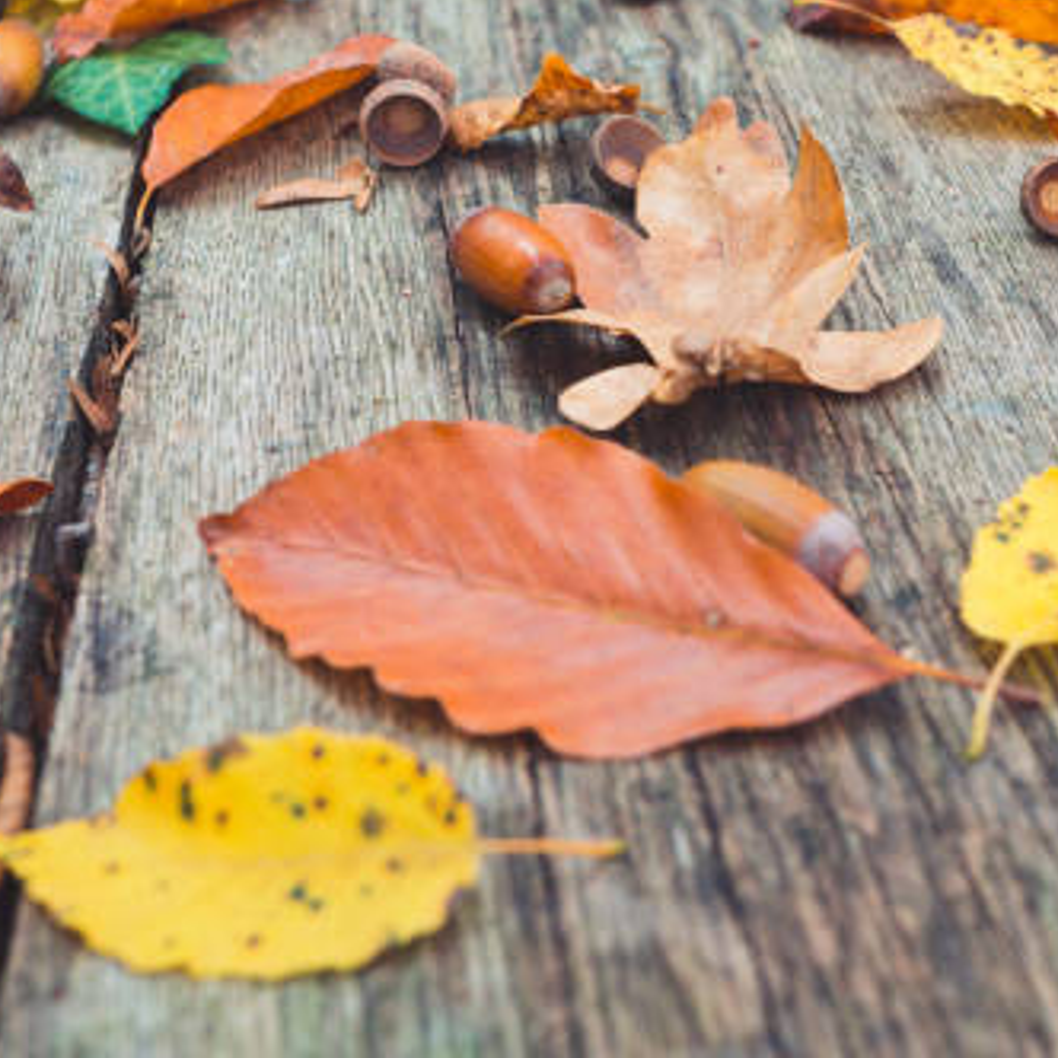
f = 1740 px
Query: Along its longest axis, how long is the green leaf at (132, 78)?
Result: 1.3 in
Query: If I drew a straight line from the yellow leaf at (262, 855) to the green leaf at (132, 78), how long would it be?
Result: 7.2 in
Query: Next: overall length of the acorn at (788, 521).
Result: 1.0 in
